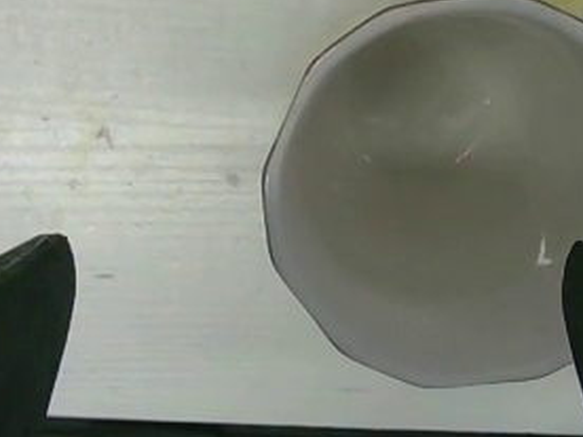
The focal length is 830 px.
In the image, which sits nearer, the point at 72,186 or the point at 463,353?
the point at 463,353

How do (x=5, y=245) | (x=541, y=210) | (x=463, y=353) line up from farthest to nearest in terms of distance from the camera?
(x=5, y=245) > (x=541, y=210) > (x=463, y=353)

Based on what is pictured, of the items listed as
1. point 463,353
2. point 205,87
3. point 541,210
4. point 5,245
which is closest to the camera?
point 463,353

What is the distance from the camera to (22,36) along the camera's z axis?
26.7 cm

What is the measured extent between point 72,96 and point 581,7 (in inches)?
6.71

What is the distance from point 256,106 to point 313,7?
3.7 centimetres

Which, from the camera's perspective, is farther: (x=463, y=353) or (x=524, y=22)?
(x=463, y=353)

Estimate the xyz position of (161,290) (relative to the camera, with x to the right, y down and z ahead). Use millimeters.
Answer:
(-45, 25, 295)

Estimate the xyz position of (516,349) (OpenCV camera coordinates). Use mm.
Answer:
(47, 27, 175)

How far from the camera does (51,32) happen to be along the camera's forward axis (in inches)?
10.49

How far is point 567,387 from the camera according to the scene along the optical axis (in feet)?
0.997

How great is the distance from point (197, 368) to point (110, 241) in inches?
2.19

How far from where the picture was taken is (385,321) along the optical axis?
179 mm

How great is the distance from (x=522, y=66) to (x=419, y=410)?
0.164 m

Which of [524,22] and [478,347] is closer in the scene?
[524,22]

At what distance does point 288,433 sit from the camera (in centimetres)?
31.3

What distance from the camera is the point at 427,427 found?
311 mm

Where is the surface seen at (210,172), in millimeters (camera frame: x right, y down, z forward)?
(-27, -16, 280)

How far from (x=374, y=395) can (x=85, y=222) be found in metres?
0.120

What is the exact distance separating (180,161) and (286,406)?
9.8 centimetres

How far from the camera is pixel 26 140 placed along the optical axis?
278mm

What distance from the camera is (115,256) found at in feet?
0.955

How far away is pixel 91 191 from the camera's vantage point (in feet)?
0.931
